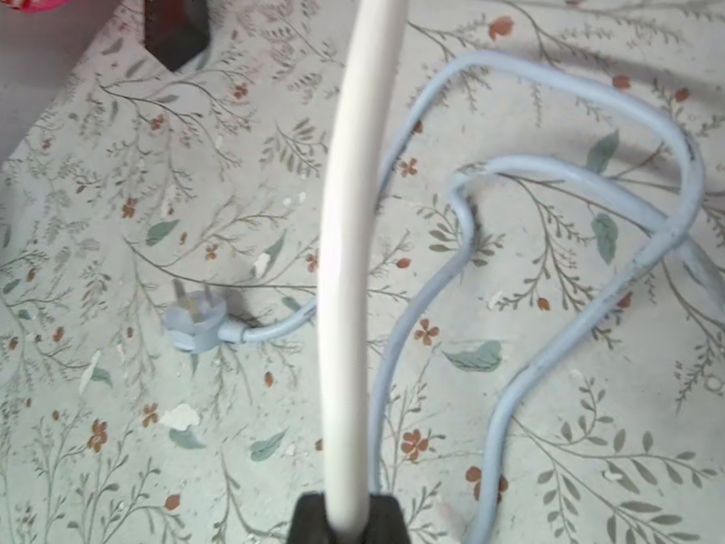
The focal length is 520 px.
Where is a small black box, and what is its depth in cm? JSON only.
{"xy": [175, 26], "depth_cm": 43.9}
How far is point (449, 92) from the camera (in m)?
0.32
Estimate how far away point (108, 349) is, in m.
0.37
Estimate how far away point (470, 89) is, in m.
0.31
